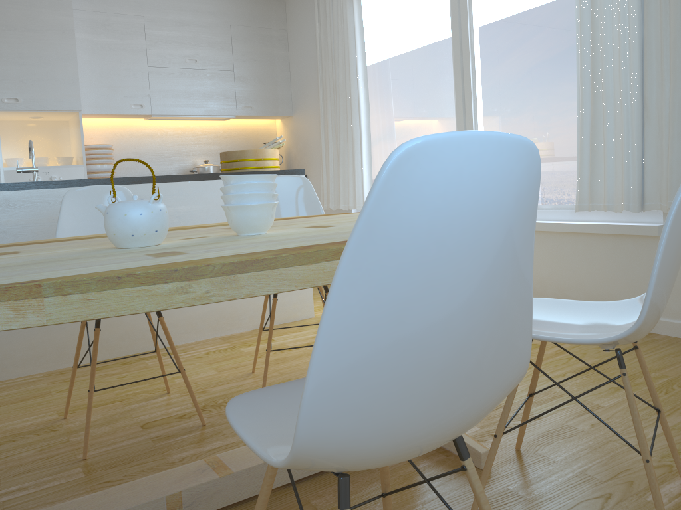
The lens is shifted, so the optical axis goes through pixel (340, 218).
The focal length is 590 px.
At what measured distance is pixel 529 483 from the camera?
1598mm

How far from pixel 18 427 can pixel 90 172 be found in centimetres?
319

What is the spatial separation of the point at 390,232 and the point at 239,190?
0.87m

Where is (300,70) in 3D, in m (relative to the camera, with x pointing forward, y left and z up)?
(5.71, 0.39, 1.43)

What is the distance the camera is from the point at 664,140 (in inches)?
107

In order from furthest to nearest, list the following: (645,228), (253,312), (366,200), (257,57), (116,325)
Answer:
1. (257,57)
2. (253,312)
3. (116,325)
4. (645,228)
5. (366,200)

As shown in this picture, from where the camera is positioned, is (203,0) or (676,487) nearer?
(676,487)

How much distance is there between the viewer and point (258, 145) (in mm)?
6132

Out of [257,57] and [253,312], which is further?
[257,57]

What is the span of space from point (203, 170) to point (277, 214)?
3.01 meters

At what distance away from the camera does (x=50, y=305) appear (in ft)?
2.93

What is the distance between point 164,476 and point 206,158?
4538 millimetres

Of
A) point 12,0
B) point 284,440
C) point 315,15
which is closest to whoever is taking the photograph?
point 284,440

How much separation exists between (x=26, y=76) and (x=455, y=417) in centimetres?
463

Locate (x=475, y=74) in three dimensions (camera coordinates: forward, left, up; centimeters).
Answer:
(391, -89, 96)

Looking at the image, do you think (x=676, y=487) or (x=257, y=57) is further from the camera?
(x=257, y=57)

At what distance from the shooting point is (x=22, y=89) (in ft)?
14.6

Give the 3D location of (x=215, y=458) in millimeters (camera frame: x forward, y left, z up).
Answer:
(1656, 351, -678)

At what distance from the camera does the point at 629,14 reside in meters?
2.82

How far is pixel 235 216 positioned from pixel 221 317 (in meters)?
2.06

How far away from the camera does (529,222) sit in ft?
2.71

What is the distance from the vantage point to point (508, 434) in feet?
6.25

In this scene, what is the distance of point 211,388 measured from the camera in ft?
8.32
